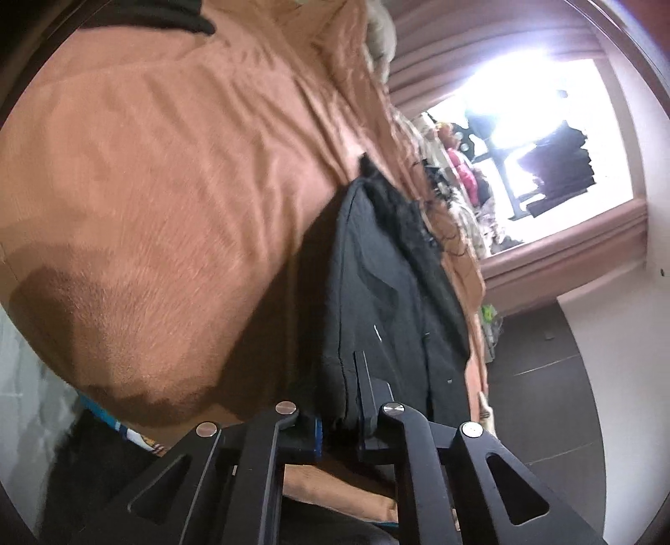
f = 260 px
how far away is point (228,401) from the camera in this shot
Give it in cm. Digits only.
12.2
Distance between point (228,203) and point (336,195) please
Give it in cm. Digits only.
18.1
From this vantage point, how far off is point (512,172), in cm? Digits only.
185.7
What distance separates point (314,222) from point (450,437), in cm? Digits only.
22.4
